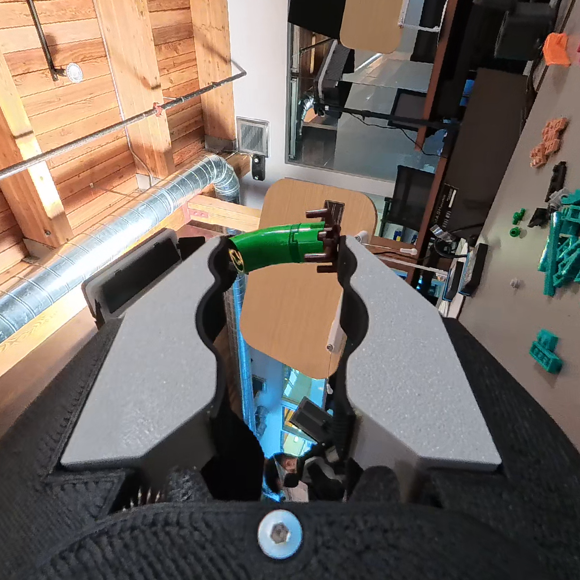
Comparing the point at <227, 95> with the point at <307, 346>, the object at greater depth is the point at <227, 95>.
Comparing the point at <230, 205> with the point at <362, 406>, the object at greater depth is the point at <230, 205>.
Comparing the point at <395, 109> with the point at <320, 26>, the object at greater depth is the point at <395, 109>.
The vector from the point at <320, 26> to the point at <186, 45> has a length of 3.01 metres.
The camera is separated from the point at <186, 45> by 3.74 metres.
The real-world distance between the point at <307, 346> and the point at <395, 109> is approximately 2.31 metres.
The actual distance between the point at <362, 406> and the point at <230, 205> is close to 3.60 metres.
